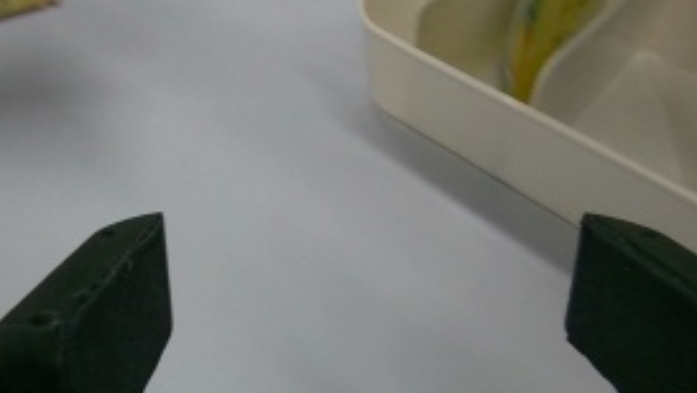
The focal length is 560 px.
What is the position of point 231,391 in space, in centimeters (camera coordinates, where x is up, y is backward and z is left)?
(-6.3, -17.6, 3.8)

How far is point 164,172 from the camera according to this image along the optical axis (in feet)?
0.775

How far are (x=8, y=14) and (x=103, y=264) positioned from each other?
0.188 m

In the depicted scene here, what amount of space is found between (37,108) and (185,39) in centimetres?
8.4

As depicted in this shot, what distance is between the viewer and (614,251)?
8.9 cm

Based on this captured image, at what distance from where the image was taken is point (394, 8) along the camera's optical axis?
0.250 m

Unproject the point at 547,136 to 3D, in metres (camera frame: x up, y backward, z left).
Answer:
(0.020, -0.188, -0.066)

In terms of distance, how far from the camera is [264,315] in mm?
194

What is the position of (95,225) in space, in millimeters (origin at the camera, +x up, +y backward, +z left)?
(-12, -218, 102)

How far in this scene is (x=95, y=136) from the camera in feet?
0.821

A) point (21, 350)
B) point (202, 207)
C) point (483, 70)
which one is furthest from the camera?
point (483, 70)

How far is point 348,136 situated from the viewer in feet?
0.822

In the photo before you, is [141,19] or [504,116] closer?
[504,116]

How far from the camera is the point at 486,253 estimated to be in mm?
211

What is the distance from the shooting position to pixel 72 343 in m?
0.063

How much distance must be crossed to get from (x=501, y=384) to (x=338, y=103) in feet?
0.478

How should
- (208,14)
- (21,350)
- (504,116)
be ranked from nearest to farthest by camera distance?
1. (21,350)
2. (504,116)
3. (208,14)

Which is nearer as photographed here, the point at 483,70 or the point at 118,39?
the point at 483,70

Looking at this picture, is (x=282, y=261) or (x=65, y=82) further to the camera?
(x=65, y=82)

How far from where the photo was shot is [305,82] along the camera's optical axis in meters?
0.274

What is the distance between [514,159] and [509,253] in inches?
1.39

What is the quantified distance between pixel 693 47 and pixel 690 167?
0.070 metres
